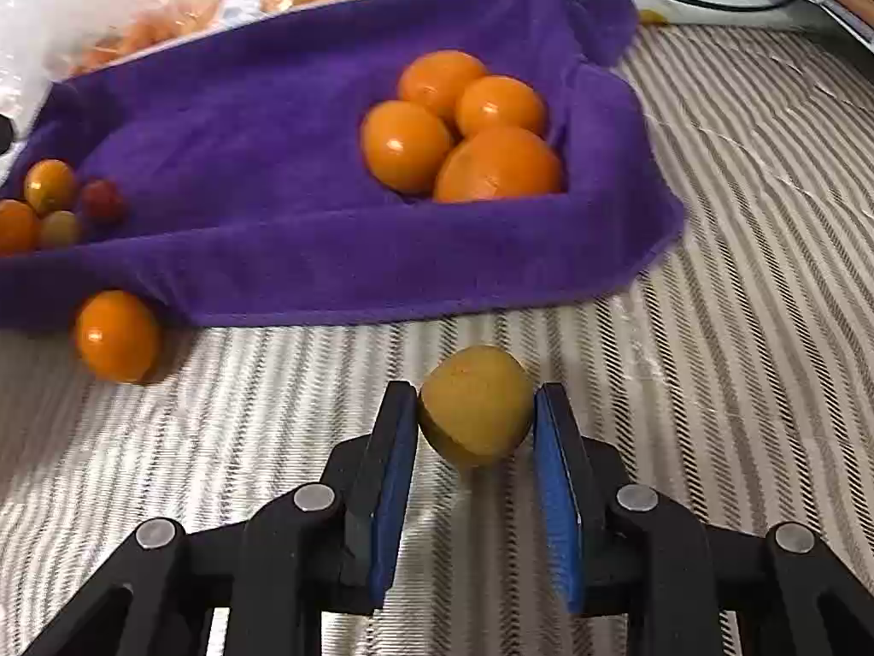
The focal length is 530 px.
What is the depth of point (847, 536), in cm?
9.5
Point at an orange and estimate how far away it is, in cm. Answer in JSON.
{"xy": [405, 144], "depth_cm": 18.3}
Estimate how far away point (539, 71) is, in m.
0.208
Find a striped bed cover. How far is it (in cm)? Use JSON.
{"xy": [856, 352], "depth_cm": 13.0}
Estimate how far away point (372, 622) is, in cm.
10.1
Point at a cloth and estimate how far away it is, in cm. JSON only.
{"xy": [230, 139], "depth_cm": 25.1}
